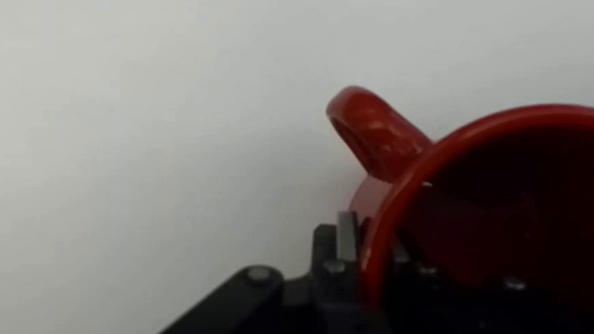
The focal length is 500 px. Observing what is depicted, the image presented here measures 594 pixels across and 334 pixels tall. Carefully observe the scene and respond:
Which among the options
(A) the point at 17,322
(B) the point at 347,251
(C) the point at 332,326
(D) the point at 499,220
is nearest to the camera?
(C) the point at 332,326

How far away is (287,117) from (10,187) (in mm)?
130

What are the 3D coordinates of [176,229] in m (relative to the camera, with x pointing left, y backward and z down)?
(0.055, -0.225, 0.029)

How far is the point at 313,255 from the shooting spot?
147mm

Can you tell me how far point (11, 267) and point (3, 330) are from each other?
31 millimetres

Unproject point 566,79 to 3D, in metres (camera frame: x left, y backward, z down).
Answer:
(-0.116, -0.228, -0.037)

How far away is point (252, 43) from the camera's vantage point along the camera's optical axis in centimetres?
22.3

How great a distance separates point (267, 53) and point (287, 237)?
8.3cm

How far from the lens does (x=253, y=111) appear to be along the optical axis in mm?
224

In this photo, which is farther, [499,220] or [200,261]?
[200,261]

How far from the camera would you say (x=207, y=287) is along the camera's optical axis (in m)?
0.226

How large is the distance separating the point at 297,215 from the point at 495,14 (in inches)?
4.79

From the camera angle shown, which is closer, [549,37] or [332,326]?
[332,326]

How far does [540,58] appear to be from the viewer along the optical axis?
8.94 inches

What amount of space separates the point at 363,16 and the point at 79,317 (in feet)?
0.616

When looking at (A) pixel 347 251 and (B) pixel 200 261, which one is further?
(B) pixel 200 261

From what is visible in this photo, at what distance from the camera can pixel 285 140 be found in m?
0.225

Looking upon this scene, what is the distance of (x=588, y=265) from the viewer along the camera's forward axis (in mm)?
169

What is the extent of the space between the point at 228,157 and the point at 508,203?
0.116 metres

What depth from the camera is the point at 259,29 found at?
0.730ft

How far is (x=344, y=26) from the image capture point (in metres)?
0.224

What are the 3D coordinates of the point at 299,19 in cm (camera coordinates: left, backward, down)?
(-0.1, -22.3, -6.4)

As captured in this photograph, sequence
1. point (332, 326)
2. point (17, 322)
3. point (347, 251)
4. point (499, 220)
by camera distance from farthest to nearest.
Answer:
point (17, 322), point (499, 220), point (347, 251), point (332, 326)
